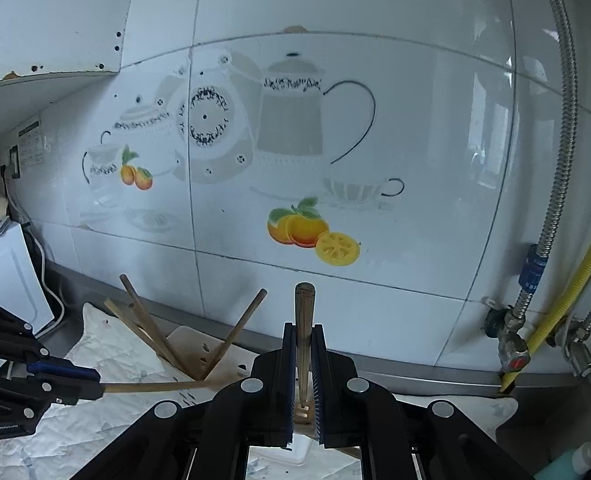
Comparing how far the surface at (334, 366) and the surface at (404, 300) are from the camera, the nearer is the surface at (334, 366).
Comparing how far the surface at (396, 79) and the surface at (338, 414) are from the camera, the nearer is the surface at (338, 414).
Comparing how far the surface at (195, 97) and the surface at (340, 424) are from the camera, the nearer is the surface at (340, 424).
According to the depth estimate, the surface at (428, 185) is 9.3 inches from the camera.
